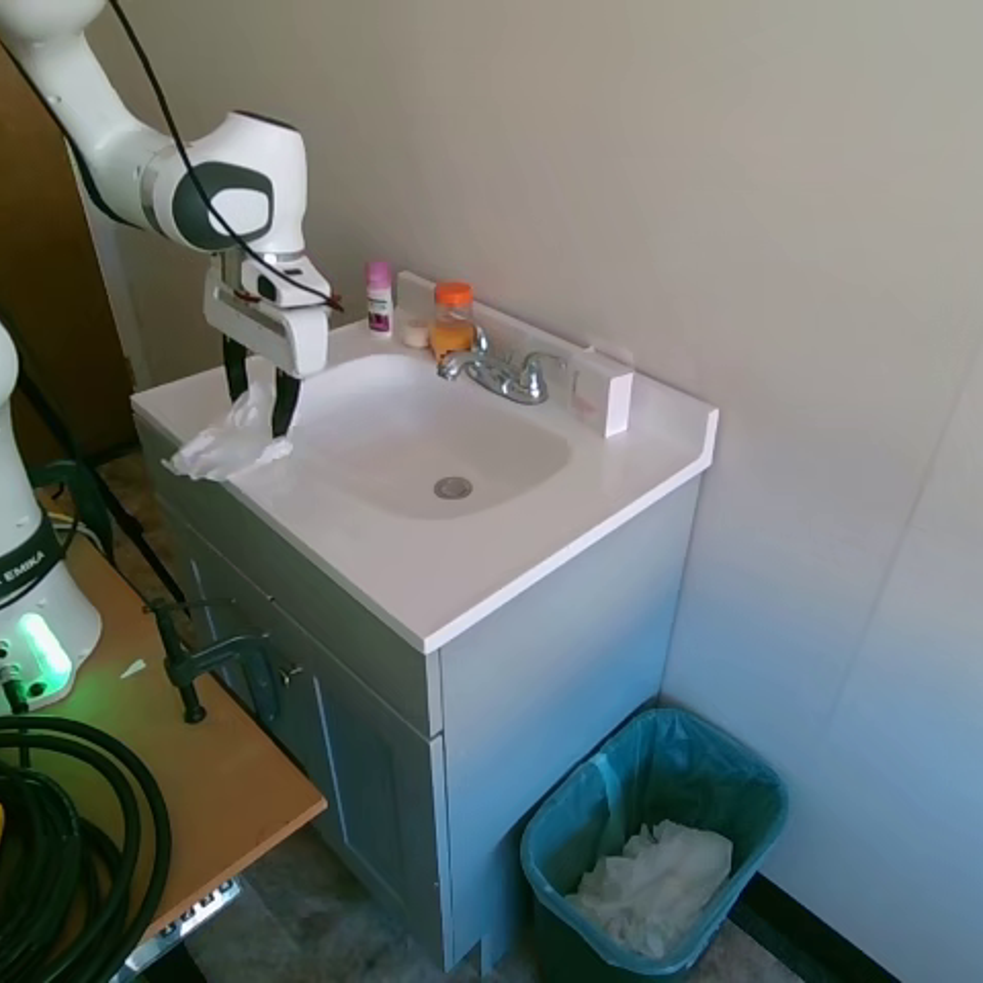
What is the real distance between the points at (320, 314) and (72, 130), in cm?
27.8
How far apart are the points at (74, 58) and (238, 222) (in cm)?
18.4
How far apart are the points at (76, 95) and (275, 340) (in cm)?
28.5
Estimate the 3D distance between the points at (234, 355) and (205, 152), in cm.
26.9
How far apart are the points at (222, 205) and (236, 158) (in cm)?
5.4
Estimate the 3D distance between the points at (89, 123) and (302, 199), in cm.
20.3
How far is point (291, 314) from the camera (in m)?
0.860
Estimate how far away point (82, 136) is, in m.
0.762
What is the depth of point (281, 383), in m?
0.927
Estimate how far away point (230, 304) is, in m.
0.940
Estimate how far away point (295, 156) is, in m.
0.835
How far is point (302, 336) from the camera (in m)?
0.871
